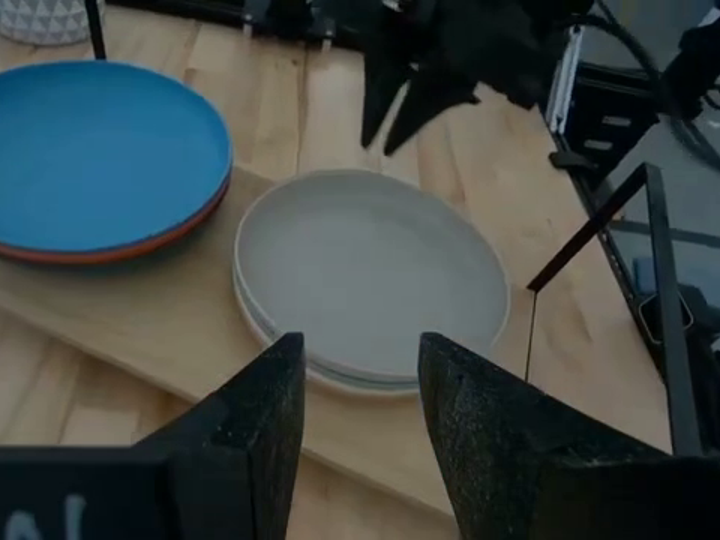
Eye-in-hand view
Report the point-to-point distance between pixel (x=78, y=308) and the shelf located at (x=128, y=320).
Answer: 0.031 meters
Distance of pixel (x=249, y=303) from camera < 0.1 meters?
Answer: no
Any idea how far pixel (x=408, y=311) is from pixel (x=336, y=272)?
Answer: 0.060 meters
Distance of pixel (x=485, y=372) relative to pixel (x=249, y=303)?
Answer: 0.238 meters
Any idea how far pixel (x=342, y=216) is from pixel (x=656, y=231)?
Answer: 0.213 meters
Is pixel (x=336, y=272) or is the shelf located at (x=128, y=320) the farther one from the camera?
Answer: pixel (x=336, y=272)
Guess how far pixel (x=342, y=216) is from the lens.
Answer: 0.394 meters
